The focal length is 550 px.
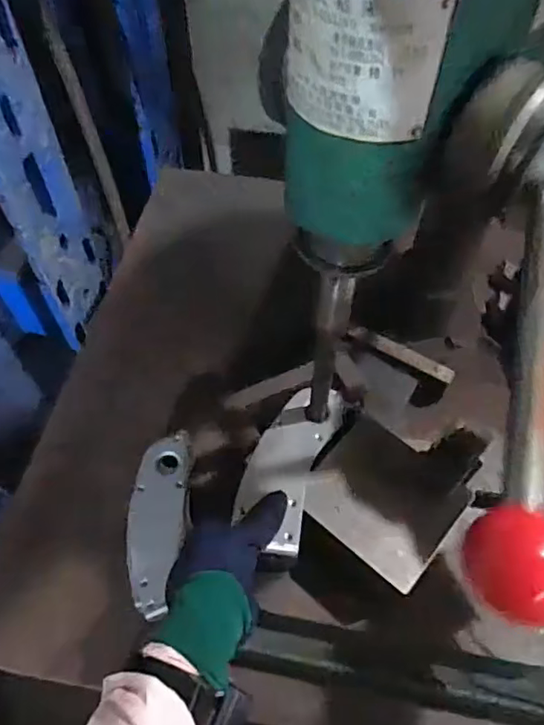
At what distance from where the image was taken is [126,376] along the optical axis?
0.713 m

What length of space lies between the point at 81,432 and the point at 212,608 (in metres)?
0.345

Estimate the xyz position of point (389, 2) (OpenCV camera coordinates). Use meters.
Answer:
(0.044, -0.134, 0.206)

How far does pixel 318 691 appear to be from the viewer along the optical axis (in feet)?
1.781

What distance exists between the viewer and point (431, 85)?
232 millimetres

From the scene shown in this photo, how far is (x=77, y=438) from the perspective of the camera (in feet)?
2.220

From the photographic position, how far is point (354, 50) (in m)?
0.222

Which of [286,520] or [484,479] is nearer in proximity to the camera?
[286,520]

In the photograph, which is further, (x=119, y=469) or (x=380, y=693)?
(x=119, y=469)

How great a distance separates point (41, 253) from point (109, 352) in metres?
0.247

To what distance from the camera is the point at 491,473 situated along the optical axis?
1.985ft

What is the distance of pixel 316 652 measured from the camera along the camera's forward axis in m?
0.543

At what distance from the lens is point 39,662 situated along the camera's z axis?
53.6 centimetres

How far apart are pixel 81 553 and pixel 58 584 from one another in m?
0.039

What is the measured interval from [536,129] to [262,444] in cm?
36.0

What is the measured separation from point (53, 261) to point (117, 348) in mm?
258

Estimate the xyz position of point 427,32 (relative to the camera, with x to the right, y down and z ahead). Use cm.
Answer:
(6.0, -12.8, 21.4)

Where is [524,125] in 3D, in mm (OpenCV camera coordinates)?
(114, -107, 250)

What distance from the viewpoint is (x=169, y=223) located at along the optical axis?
83.4 centimetres

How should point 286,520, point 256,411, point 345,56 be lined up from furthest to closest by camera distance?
point 256,411 → point 286,520 → point 345,56

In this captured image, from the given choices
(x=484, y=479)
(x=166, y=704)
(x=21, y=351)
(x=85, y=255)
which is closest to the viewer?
(x=166, y=704)

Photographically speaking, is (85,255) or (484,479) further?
(85,255)

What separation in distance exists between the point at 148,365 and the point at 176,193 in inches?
11.80
